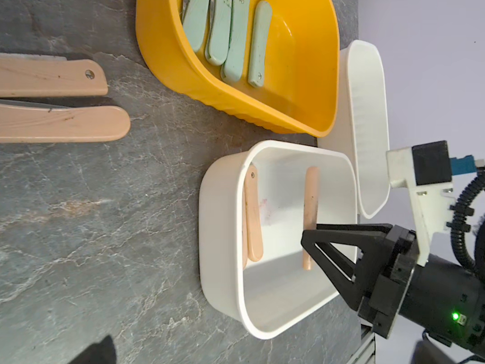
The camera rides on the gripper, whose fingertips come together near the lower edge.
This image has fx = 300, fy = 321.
- where's the yellow box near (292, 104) from the tool tip, lateral vertical and depth
Give it in millimeters. Answer in JSON. Count right and up and forward as positive.
- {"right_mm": 52, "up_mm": 0, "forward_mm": 336}
